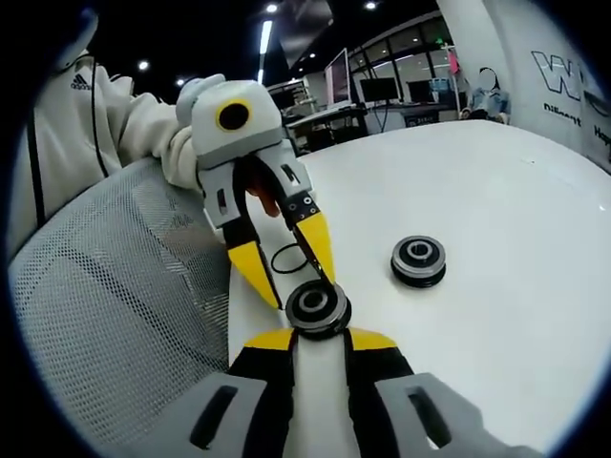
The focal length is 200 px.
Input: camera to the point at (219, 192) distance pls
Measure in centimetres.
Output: The camera is 14.6 centimetres from the point at (219, 192).
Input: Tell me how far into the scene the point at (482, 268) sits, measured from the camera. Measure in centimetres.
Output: It's about 11.8 centimetres away.
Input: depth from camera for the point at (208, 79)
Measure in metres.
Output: I'd estimate 0.119 metres.
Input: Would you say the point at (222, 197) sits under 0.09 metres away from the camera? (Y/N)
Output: N
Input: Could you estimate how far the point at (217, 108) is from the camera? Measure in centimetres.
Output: Close to 11.3 centimetres.
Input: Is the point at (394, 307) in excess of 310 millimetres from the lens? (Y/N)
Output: N
